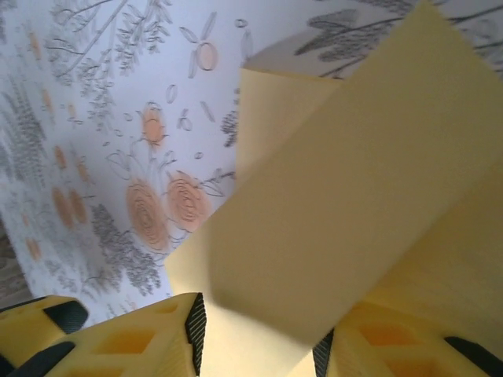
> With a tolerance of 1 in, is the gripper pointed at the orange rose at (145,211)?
No
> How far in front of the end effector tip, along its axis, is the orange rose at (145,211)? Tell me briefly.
The approach depth from the fingertips to the orange rose at (145,211) is about 7.7 cm.
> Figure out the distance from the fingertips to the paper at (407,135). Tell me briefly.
Measured at the fingertips, my distance to the paper at (407,135) is 6.3 cm.
